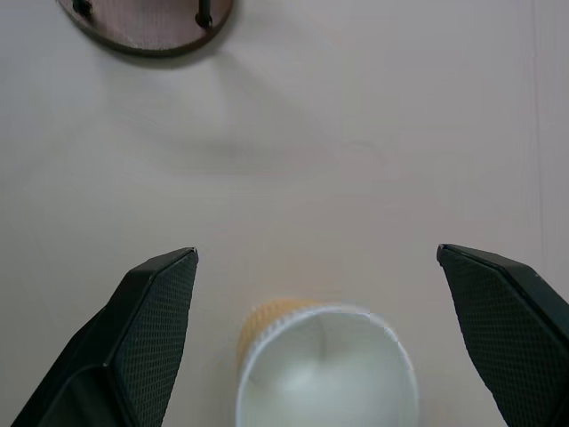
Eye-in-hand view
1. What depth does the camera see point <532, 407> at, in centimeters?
6.5 cm from the camera.
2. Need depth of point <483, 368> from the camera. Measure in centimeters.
It's about 8.1 cm away.
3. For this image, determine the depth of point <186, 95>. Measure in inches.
Roughly 8.2 in.
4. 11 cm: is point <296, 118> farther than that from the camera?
yep
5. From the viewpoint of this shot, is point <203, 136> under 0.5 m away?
yep
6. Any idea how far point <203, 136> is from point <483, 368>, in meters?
Looks like 0.179 m.
